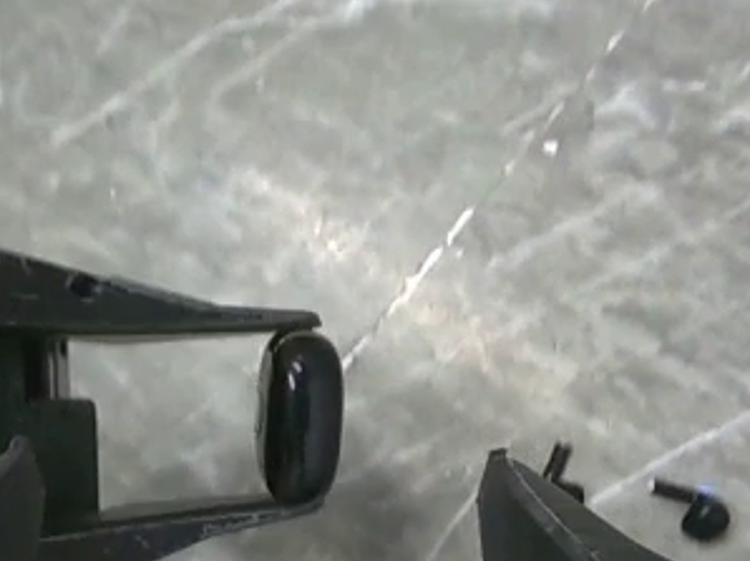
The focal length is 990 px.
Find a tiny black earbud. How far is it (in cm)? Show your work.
Pixel: (303, 373)
Edges: (300, 333), (300, 504)
Size in pixels = 504 - 333 = 171 px
Actual size: about 5.1 cm
Distance from the camera = focal length * actual size / size in pixels = 990 * 5.1 / 171 = 29.5 cm
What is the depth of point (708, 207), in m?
0.408
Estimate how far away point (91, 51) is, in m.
0.513
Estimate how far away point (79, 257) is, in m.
0.485
